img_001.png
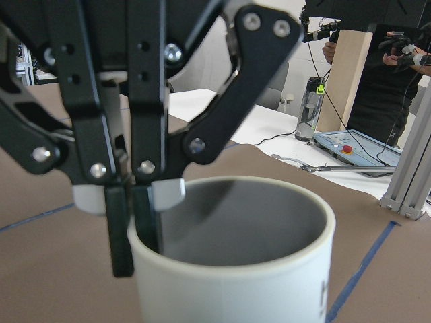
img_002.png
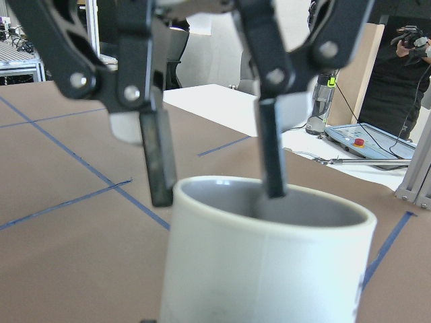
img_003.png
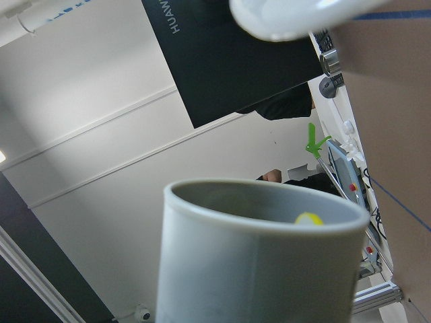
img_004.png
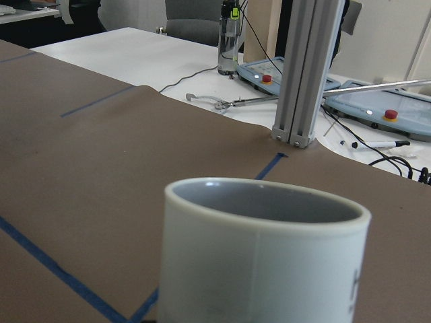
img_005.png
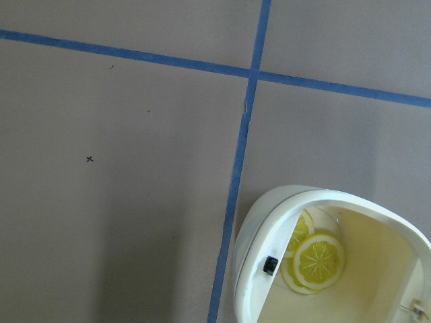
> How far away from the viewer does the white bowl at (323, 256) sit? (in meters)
0.342
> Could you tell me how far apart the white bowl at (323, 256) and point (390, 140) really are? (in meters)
0.149
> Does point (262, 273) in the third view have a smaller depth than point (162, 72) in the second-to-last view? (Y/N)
Y
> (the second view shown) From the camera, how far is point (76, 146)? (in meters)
0.691
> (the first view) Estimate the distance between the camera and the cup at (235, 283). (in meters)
0.096
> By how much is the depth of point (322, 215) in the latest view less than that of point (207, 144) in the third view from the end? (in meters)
2.432
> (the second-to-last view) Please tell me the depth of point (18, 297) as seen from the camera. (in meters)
0.300
